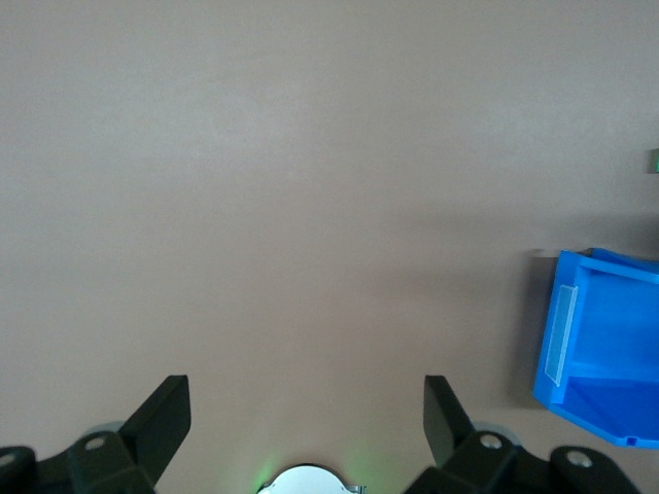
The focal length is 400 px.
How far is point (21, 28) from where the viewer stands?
587 mm

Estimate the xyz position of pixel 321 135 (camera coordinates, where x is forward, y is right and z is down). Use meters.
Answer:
(0.600, -0.016, -0.175)

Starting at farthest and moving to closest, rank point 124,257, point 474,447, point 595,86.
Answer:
1. point 124,257
2. point 595,86
3. point 474,447

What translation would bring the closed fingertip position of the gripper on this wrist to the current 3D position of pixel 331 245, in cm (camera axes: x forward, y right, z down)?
(47.2, 0.8, -7.2)

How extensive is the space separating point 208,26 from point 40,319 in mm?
563

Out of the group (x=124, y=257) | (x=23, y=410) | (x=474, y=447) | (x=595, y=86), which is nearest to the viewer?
(x=474, y=447)

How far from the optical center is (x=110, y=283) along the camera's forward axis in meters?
0.666

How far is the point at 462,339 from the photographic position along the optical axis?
2.168ft

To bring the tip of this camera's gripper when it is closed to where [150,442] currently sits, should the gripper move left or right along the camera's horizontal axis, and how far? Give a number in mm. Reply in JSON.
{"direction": "left", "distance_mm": 44}

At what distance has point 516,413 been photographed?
2.250 ft

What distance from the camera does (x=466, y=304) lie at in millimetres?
648

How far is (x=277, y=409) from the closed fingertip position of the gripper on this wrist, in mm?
587

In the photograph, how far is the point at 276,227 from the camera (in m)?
0.634

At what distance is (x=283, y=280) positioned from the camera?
65.2 centimetres

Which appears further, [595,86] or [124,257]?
[124,257]

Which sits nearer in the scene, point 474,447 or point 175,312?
point 474,447

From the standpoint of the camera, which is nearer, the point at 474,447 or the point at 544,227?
the point at 474,447

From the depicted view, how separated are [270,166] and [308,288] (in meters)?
0.204

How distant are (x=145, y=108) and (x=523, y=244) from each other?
620mm

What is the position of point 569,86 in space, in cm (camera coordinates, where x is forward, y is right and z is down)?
(57.1, 34.3, -23.8)

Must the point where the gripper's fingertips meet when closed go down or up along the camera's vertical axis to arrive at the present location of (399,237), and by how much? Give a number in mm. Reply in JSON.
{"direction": "up", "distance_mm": 85}

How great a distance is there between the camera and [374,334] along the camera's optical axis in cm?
66.5

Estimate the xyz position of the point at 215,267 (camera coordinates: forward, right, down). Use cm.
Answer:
(65.2, -19.1, 2.6)

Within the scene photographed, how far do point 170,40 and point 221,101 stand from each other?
0.367 ft

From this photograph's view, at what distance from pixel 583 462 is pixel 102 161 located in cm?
70.3

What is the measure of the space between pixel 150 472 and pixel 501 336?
63.6cm

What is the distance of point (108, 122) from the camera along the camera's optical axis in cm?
61.0
